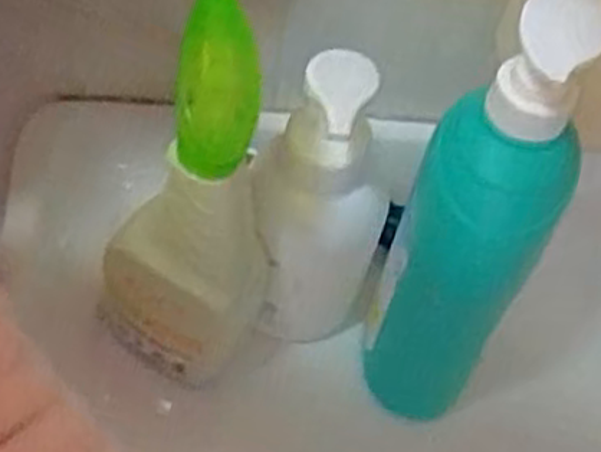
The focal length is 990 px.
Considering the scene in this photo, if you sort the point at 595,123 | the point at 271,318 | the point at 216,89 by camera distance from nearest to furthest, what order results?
the point at 216,89, the point at 595,123, the point at 271,318

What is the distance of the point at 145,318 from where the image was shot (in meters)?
0.56

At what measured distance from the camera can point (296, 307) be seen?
600 millimetres

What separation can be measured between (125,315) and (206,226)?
12.0 cm

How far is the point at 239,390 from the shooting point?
0.60 m

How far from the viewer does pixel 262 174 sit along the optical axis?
0.52 meters

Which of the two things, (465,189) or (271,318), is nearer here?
(465,189)

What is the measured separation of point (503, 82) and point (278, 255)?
6.70 inches

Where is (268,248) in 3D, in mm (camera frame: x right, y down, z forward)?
(-18, 12, 547)

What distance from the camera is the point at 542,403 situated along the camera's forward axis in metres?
0.63

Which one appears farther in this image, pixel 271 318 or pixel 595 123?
pixel 271 318

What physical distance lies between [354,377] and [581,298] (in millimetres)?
152

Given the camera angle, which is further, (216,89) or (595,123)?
(595,123)

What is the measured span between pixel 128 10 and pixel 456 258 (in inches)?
10.02

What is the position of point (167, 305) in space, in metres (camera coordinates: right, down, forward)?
(-0.072, 0.043, 0.534)

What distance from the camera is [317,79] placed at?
48.4cm

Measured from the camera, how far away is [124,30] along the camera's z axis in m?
0.61

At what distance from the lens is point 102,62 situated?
627 millimetres

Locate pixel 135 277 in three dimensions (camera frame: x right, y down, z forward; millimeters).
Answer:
(-89, 28, 533)

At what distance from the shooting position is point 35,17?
598 mm

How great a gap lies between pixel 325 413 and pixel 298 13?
0.25 metres

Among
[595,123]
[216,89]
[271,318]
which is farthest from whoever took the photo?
[271,318]
